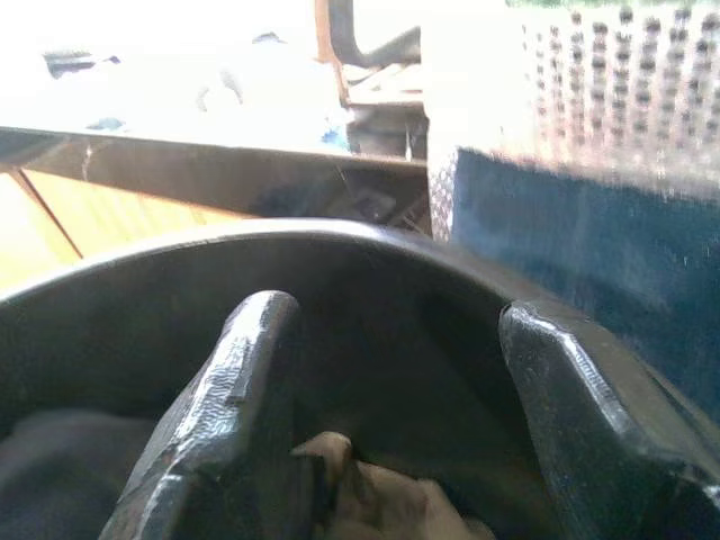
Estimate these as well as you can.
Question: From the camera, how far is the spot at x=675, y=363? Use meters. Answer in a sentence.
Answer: Seen from the camera, the spot at x=675, y=363 lies at a depth of 0.208 meters.

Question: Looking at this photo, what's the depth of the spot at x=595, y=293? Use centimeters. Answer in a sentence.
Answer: Seen from the camera, the spot at x=595, y=293 lies at a depth of 21.9 centimeters.

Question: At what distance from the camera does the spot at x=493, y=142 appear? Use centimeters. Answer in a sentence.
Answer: The spot at x=493, y=142 lies at roughly 21.1 centimeters from the camera.

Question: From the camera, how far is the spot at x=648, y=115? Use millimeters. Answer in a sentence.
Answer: The spot at x=648, y=115 lies at roughly 159 millimeters from the camera.

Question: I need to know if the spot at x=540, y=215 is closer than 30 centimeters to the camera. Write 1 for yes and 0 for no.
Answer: 1

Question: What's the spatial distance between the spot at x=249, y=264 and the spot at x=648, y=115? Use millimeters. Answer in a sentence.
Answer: The segment joining the spot at x=249, y=264 and the spot at x=648, y=115 has a length of 159 millimeters.

